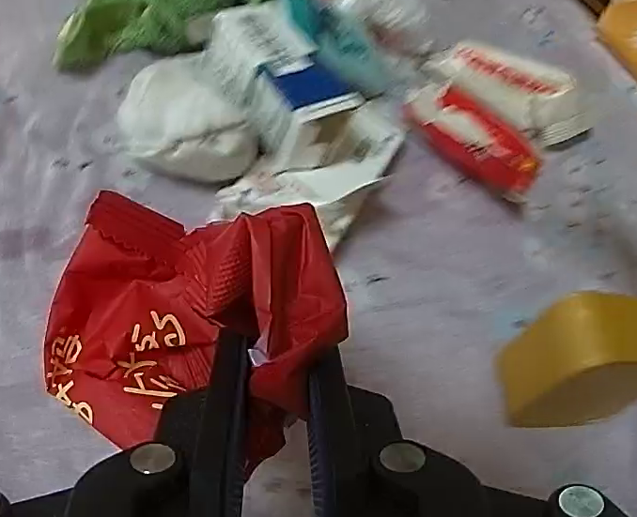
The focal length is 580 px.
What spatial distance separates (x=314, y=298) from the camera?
11.9 centimetres

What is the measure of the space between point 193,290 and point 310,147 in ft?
0.468

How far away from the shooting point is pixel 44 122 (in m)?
0.250

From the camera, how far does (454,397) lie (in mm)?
233

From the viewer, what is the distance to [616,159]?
38.4 cm

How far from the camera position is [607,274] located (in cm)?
30.7

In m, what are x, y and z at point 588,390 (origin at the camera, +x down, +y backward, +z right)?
(0.055, -0.210, 0.108)

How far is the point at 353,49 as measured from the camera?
0.313 metres

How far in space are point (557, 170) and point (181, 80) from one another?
0.798 ft

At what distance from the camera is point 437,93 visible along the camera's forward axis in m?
0.325

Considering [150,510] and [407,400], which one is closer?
[150,510]

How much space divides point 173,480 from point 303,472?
0.129 meters

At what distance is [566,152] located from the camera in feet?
1.193

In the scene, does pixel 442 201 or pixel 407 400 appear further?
pixel 442 201

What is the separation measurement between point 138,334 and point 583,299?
16.6cm

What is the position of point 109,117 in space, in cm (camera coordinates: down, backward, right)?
(-6.8, -26.4, -10.2)

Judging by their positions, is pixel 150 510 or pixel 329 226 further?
pixel 329 226

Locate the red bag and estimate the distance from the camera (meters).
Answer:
[188,323], 0.113 meters
